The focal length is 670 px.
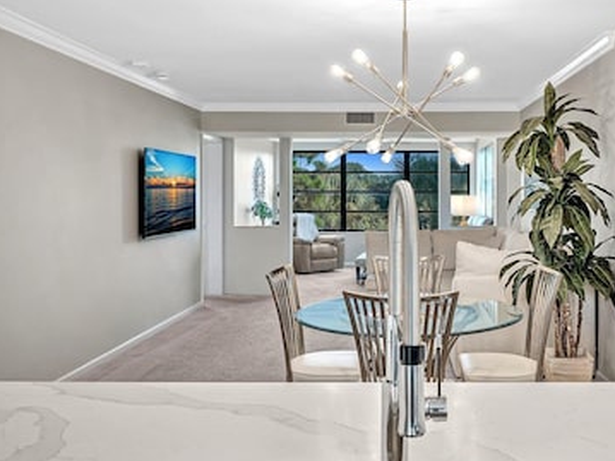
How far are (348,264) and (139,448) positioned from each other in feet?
39.0

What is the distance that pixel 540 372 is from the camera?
316 cm

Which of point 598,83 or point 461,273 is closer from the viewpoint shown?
point 598,83

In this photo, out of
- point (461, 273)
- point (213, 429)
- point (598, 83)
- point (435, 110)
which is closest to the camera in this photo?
point (213, 429)

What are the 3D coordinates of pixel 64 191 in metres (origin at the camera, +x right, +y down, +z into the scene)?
(-1.65, -0.27, 4.92)

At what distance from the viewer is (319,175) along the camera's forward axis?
1320 centimetres

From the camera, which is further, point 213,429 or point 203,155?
point 203,155

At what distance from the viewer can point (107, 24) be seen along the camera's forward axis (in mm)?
4472

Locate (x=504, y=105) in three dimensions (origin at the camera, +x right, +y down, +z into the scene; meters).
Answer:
(2.23, -1.42, 7.38)

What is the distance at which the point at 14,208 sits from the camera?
4356mm

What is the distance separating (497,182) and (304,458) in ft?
26.3

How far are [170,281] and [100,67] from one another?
2.39 meters

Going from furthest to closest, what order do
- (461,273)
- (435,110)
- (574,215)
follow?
(435,110) → (461,273) → (574,215)

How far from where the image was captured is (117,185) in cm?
569

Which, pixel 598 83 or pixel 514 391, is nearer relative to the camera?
pixel 514 391

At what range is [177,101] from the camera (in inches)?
282

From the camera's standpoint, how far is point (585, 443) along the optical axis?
3.63 ft

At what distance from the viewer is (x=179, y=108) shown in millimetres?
7231

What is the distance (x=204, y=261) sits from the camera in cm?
853

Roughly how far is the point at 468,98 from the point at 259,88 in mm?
2241

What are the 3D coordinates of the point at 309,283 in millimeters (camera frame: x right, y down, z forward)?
(52, 833, 10634)

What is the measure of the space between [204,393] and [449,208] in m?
8.33

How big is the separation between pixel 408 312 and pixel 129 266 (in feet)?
17.6
